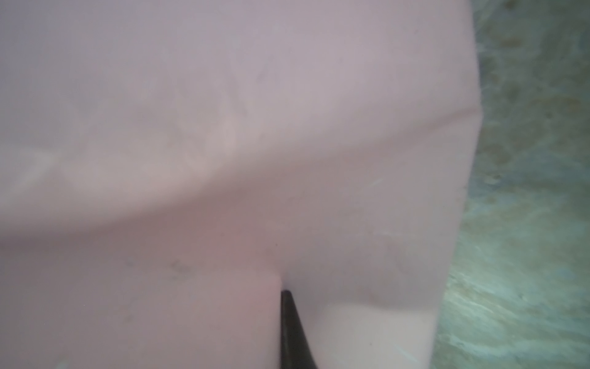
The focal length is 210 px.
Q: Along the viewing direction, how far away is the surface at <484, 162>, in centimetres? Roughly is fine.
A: 12 centimetres
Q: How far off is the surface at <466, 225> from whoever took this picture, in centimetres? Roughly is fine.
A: 13 centimetres
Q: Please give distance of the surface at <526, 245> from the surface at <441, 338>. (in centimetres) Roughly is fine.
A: 8 centimetres
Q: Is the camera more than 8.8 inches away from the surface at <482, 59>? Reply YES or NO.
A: NO
